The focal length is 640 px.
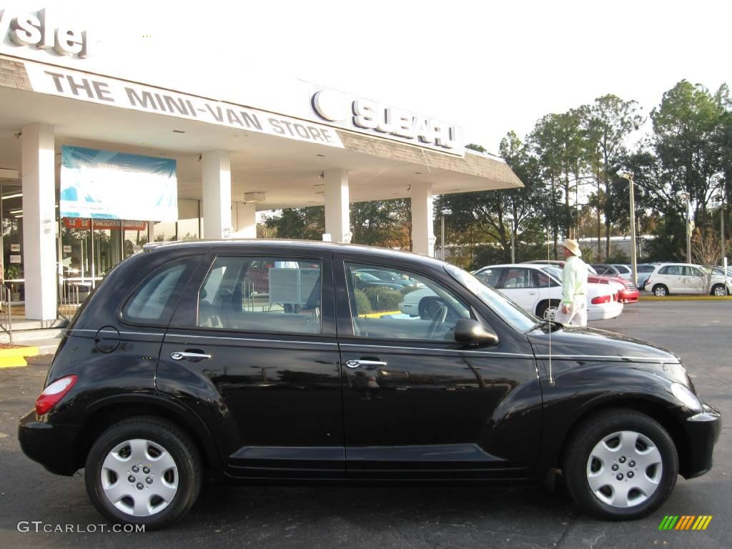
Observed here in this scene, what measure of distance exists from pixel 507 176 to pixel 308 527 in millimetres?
22118

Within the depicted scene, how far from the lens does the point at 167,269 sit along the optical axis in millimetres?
4148

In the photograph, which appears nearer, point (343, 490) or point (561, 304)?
point (343, 490)

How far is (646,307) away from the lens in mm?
21266

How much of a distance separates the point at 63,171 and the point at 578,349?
44.6ft

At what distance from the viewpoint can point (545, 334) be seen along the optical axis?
13.6ft

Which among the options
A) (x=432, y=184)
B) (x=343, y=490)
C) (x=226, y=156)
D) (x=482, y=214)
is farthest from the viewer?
(x=482, y=214)

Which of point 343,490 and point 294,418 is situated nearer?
point 294,418

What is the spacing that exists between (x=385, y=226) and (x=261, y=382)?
5216 cm

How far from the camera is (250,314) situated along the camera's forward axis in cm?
404

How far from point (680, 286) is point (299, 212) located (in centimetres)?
3714

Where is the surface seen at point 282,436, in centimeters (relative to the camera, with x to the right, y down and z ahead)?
(-50, 98, 387)

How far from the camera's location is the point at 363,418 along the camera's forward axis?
12.6 feet

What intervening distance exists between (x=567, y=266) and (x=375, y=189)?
18.3 meters

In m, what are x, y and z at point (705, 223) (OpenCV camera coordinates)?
(25.43, -3.82, 47.88)

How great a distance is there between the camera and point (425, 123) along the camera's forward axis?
19.5 m

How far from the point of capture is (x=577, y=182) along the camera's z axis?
185 ft

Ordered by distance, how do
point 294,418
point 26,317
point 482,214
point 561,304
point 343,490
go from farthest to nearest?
point 482,214 → point 26,317 → point 561,304 → point 343,490 → point 294,418

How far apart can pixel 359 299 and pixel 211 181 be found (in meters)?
14.3

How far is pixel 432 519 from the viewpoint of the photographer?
4016 mm

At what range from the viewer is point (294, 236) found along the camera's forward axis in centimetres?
5644

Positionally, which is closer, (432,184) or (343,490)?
(343,490)

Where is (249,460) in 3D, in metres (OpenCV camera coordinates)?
(-0.70, 1.12, 3.86)
